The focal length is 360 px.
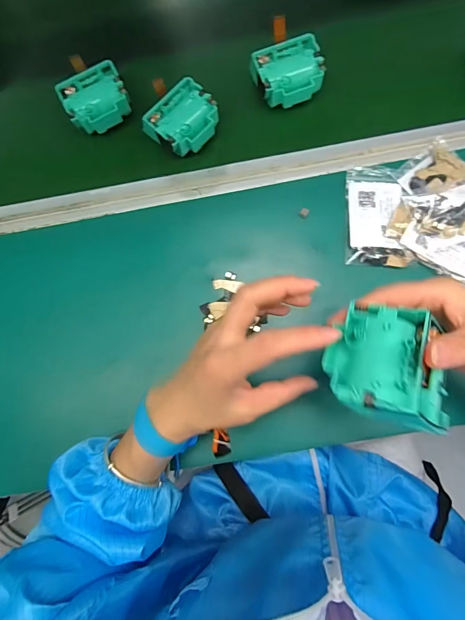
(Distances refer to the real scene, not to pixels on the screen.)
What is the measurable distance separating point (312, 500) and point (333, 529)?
0.596 ft

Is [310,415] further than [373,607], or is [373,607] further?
[310,415]

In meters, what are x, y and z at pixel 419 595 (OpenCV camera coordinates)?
(0.124, 0.189, 0.241)

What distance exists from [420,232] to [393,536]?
29.7 cm

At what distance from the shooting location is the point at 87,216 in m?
0.445

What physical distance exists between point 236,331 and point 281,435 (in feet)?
0.674

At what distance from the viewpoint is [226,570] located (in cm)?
27.4

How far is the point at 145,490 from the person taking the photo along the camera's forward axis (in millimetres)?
325

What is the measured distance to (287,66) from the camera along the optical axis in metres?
0.417

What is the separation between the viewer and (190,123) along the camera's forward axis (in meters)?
0.419

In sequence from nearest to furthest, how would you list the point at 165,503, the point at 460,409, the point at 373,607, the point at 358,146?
the point at 373,607, the point at 165,503, the point at 460,409, the point at 358,146

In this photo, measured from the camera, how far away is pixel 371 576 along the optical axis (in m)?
0.245

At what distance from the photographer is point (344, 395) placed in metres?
0.241

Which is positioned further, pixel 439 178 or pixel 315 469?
pixel 315 469

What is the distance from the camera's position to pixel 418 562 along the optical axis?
0.906ft

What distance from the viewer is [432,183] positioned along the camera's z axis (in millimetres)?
411

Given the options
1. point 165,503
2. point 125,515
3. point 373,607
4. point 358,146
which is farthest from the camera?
point 358,146

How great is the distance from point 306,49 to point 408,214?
22.2 centimetres

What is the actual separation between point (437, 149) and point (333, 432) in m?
0.345

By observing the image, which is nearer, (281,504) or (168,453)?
(168,453)

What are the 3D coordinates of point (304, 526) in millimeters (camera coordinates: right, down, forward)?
(62, 186, 313)

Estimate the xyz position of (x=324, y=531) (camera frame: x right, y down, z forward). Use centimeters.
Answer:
(7.5, 18.1, 29.7)

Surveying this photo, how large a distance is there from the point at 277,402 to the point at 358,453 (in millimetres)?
260
